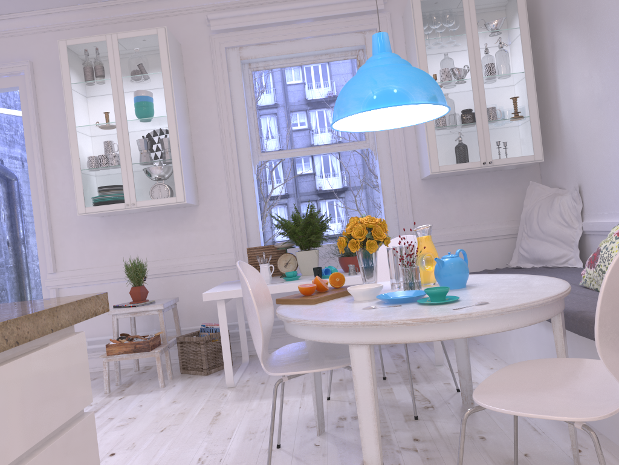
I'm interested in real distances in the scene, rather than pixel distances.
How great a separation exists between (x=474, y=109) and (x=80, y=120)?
2.89m

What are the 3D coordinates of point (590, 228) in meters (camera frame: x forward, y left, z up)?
(3.51, -1.84, 0.03)

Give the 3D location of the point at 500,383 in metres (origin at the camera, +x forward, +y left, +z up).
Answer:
(1.52, -0.54, -0.43)

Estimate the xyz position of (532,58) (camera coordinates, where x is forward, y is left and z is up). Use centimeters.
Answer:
(387, -161, 125)

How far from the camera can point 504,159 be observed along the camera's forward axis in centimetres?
387

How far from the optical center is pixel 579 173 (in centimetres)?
362

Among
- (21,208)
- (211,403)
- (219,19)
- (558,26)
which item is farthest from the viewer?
(21,208)

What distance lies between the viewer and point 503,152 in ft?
12.7

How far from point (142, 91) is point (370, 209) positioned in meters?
4.29

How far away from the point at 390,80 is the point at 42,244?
341 cm

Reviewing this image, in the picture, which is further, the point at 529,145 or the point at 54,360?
the point at 529,145

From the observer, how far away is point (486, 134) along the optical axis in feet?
12.7

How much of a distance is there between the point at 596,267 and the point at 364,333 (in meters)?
1.44

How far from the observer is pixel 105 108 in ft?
13.0

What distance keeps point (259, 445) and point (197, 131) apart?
2.71m

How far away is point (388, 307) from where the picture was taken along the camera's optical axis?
1.89 metres

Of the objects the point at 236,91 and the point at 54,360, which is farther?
the point at 236,91

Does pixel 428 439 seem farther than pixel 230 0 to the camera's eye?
No

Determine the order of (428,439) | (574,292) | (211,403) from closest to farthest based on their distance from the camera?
(428,439) → (574,292) → (211,403)

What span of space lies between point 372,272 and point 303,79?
2540 mm

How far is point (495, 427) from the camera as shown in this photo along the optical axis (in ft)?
7.57

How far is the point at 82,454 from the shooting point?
1.03 metres

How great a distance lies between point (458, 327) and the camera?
5.35 ft
